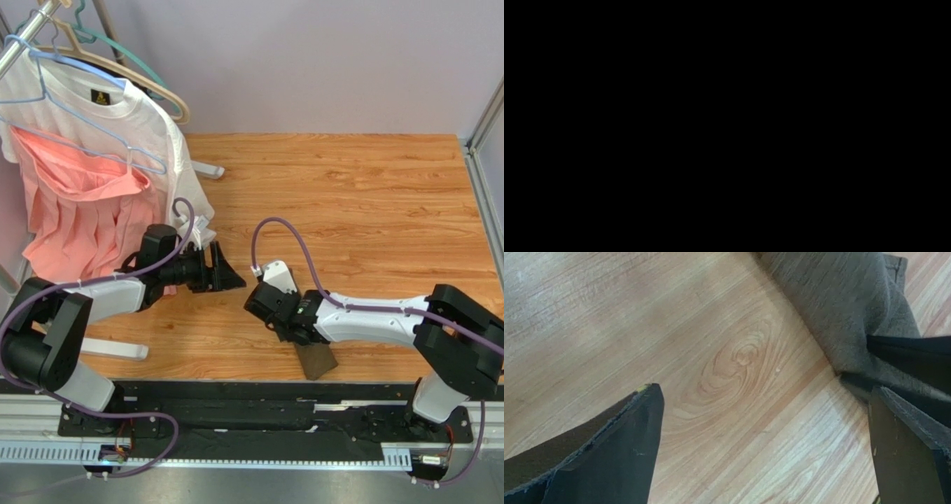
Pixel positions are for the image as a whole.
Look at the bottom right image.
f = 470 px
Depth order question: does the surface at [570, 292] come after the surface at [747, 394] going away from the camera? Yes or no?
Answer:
No
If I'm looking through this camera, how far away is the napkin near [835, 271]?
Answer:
~23.9 cm
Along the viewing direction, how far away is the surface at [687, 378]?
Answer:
~20.8 cm
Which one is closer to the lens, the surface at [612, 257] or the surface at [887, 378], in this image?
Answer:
The surface at [612, 257]
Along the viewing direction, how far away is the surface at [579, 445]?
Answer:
~9.8 cm
